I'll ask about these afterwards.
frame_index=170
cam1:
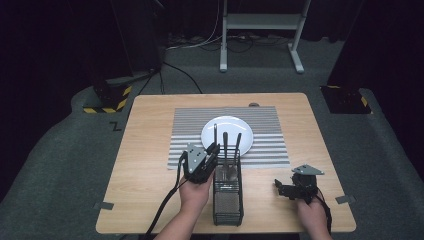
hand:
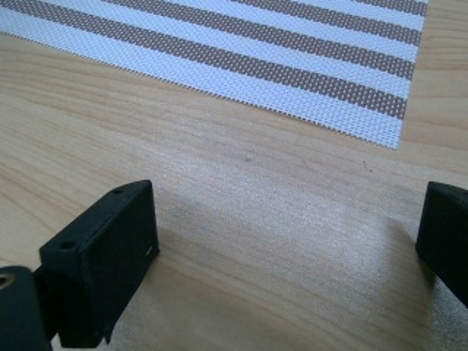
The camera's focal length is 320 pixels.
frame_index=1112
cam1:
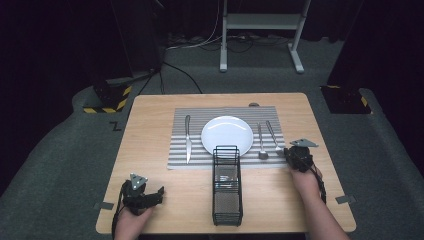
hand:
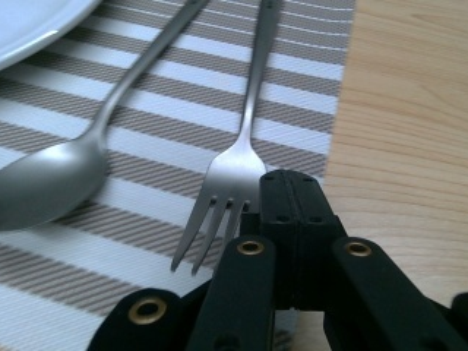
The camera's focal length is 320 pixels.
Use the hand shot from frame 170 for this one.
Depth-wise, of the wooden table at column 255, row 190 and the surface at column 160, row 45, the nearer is the wooden table at column 255, row 190.
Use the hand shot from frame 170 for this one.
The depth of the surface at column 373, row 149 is 0.12 metres.
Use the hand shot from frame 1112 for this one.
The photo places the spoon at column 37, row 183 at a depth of 0.12 metres.
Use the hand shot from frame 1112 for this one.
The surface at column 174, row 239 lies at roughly 0.11 metres from the camera.
